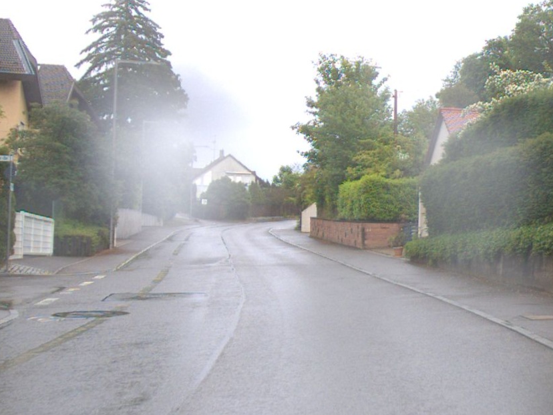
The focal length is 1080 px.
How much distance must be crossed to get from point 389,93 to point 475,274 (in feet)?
149

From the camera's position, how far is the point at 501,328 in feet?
47.5

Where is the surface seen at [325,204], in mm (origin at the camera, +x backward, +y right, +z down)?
(-75158, 3399, -174)

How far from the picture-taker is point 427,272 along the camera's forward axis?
30.2 m

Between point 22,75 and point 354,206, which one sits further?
point 22,75

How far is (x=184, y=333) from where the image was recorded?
15701 millimetres

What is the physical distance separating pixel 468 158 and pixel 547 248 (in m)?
9.46

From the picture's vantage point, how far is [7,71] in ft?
204

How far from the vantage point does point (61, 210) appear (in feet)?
145

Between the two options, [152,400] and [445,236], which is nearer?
[152,400]

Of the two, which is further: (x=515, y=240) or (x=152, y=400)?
(x=515, y=240)

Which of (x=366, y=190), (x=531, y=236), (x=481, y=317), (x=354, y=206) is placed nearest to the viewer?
(x=481, y=317)

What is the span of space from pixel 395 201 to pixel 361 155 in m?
5.29

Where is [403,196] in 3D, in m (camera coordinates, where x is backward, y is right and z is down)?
(-52.04, 6.14, -0.54)

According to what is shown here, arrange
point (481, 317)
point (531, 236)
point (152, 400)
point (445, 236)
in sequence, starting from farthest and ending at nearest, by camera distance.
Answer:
point (445, 236)
point (531, 236)
point (481, 317)
point (152, 400)

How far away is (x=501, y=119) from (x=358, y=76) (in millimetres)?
41099

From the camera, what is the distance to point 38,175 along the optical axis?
43.6m

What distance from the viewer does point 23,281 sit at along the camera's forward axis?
29.0 meters

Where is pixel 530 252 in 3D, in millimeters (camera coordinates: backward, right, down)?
(-24037, 5755, 964)

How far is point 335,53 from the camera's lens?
72.5 metres

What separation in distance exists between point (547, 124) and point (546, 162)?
372cm

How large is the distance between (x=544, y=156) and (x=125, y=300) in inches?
382

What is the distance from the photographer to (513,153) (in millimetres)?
25979
